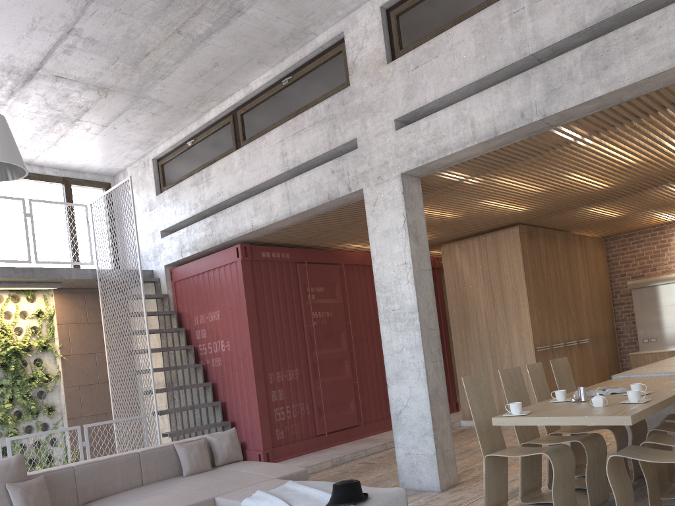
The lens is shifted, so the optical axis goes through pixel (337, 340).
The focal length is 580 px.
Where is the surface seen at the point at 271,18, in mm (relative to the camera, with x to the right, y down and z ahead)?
(-702, -3413, 6125)

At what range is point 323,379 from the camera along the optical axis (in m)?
8.92

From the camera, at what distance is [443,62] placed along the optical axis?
5.46 m

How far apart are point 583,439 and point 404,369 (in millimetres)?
1924

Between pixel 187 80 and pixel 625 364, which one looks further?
pixel 625 364

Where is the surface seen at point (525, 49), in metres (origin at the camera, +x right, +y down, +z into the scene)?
(1.59, -2.46, 4.89)

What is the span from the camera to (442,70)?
5468 mm

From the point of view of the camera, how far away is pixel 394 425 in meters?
6.16

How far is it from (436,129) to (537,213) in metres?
3.76

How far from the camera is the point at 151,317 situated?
968 centimetres

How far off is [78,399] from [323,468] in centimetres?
432

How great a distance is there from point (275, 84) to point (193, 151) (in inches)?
79.1

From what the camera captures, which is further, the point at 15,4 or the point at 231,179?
the point at 231,179

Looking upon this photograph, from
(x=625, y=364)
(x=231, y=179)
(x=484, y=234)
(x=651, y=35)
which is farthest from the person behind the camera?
(x=625, y=364)

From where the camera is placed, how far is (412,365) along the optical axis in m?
5.95

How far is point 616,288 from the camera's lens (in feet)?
39.3

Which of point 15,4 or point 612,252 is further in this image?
point 612,252

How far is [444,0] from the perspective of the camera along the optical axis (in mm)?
5526

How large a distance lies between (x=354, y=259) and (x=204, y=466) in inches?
195

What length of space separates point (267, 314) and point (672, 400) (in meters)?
5.34

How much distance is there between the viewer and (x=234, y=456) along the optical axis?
20.3 ft

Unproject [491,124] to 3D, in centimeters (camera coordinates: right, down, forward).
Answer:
(137, -192, 516)

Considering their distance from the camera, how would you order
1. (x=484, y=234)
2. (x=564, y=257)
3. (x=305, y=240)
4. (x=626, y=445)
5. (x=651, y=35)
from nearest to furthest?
1. (x=651, y=35)
2. (x=626, y=445)
3. (x=305, y=240)
4. (x=484, y=234)
5. (x=564, y=257)
